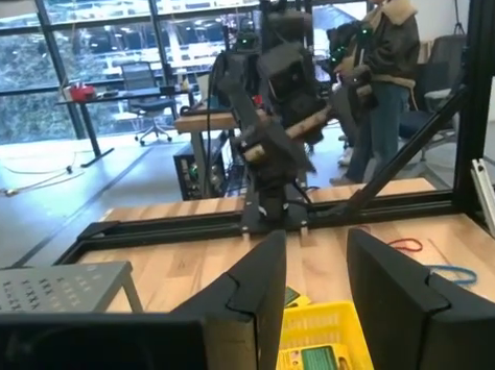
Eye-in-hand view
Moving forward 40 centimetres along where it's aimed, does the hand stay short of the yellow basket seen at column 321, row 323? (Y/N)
N
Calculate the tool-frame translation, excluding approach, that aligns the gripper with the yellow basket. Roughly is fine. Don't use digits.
two centimetres to the right, then twenty-two centimetres down
